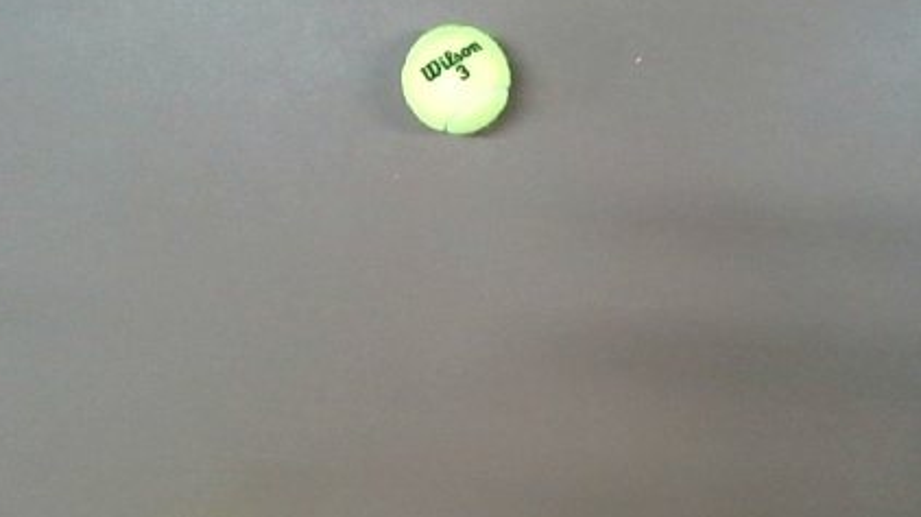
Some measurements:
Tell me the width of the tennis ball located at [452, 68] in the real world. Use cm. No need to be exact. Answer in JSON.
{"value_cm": 7}

